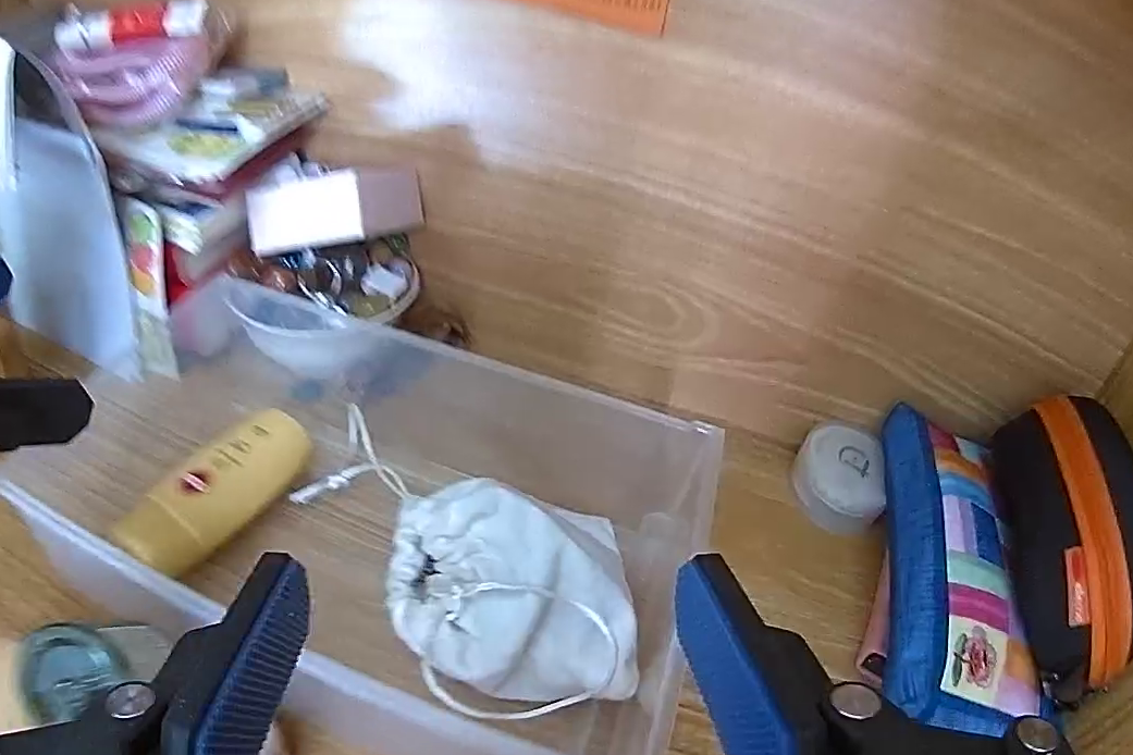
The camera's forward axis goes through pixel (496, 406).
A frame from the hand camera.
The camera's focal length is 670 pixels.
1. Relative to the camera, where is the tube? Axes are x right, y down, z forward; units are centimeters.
[-12.1, 4.1, 28.1]
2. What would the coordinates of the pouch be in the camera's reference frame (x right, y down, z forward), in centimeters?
[0.8, 7.5, 24.2]
